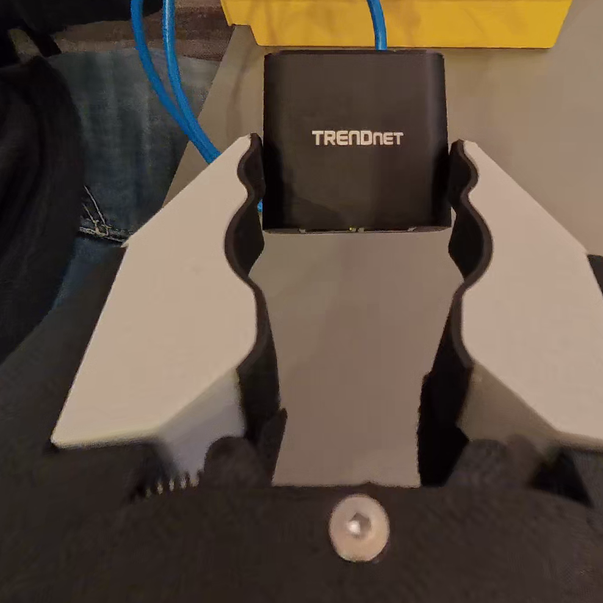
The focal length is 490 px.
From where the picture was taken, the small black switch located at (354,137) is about 126 millimeters away.
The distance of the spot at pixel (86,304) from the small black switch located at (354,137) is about 77 millimeters.
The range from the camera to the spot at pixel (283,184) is 130 millimeters.
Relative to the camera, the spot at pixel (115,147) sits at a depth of 404 millimeters.
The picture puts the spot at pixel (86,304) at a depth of 86 millimeters.
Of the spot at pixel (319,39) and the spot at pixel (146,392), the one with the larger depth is the spot at pixel (319,39).
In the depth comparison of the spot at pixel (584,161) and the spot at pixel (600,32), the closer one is the spot at pixel (584,161).
